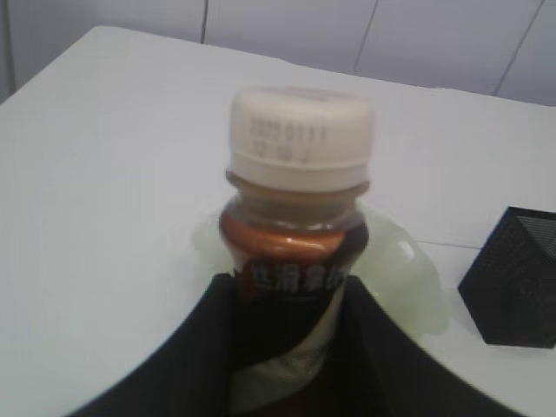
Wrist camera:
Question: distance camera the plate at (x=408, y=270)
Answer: The range from the camera to the plate at (x=408, y=270) is 39.6 cm.

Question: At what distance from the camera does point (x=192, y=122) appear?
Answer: Point (x=192, y=122) has a depth from the camera of 65.0 cm.

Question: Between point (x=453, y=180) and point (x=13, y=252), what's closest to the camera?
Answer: Of point (x=453, y=180) and point (x=13, y=252), the shallower in depth is point (x=13, y=252).

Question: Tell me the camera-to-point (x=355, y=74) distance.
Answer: The camera is separated from point (x=355, y=74) by 111.4 cm.

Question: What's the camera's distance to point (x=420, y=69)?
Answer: Seen from the camera, point (x=420, y=69) lies at a depth of 112.7 cm.

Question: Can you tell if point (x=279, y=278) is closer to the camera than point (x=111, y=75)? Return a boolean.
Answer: true

